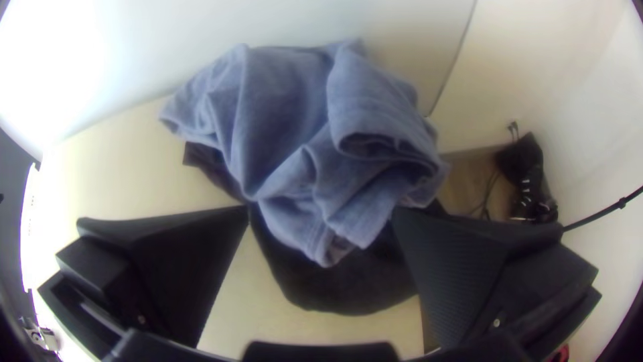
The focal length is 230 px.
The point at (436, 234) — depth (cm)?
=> 6.7
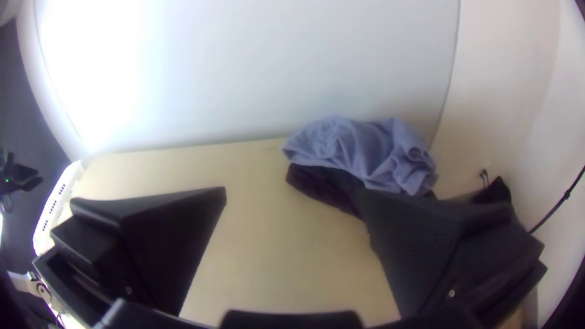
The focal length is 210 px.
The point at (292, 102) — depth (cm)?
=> 63.8
